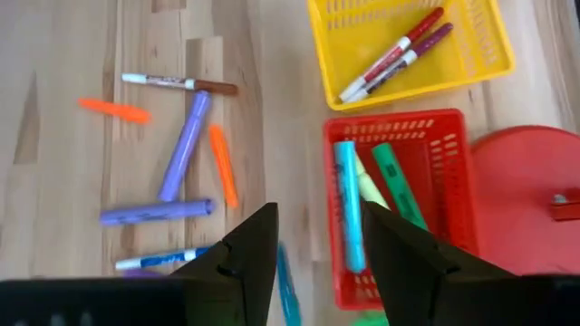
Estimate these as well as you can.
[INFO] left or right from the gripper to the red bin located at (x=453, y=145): right
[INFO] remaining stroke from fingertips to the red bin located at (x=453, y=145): 14 centimetres
